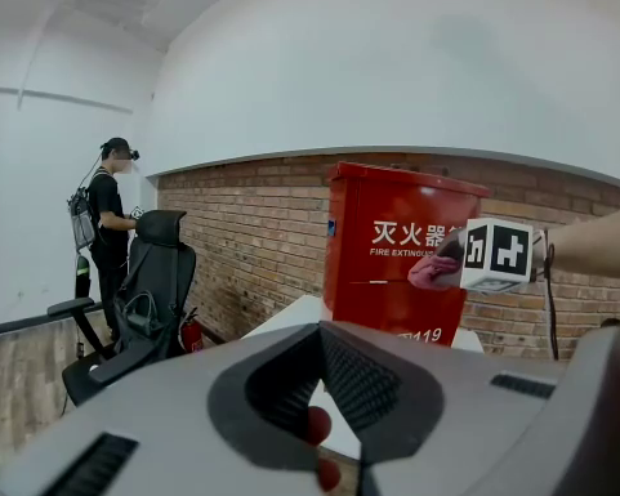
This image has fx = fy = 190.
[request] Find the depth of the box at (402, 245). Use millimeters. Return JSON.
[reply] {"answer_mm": 358}
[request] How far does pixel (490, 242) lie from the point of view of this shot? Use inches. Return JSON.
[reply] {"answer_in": 6.5}
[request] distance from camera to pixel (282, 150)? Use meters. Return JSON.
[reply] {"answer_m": 0.806}
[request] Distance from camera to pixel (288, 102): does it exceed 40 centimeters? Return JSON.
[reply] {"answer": true}
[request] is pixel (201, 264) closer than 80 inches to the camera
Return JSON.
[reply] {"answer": true}
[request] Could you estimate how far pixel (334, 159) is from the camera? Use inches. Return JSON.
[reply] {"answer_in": 32.8}
